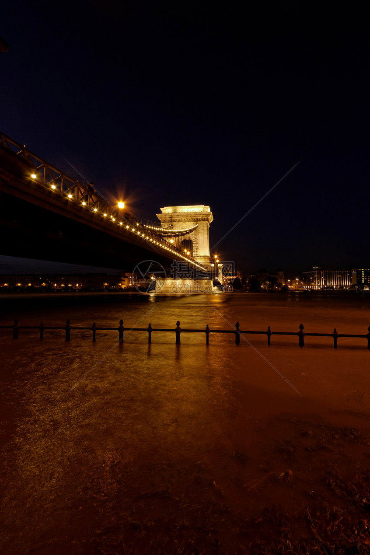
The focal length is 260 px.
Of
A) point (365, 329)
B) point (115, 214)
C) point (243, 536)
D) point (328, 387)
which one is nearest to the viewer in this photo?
point (243, 536)

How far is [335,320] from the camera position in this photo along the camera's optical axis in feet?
54.7

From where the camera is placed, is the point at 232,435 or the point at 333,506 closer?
the point at 333,506

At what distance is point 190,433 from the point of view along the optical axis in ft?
13.0

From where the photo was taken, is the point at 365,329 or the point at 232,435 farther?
the point at 365,329

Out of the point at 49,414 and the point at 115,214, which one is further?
the point at 115,214

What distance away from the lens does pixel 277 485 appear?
2931mm

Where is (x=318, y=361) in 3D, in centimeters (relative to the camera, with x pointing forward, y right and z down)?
(769, 394, 249)

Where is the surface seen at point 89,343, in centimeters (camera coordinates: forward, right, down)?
(998, -370, 257)

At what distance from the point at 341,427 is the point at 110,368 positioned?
17.6 feet

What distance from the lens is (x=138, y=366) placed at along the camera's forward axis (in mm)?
7247

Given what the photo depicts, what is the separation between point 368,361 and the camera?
25.1 feet

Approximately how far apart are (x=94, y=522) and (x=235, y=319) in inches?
612

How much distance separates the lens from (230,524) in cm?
246

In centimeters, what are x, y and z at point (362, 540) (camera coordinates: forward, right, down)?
(231, 158, 234)

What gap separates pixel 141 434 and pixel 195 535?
1.77m

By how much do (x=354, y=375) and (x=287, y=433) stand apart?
3.73 m

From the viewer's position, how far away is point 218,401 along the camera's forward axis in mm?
5069

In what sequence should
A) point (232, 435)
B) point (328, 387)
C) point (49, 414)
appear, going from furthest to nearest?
1. point (328, 387)
2. point (49, 414)
3. point (232, 435)

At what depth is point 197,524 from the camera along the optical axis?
247cm

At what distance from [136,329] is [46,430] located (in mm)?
5027

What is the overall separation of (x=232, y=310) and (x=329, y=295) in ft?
157

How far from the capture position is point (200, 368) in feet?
23.2
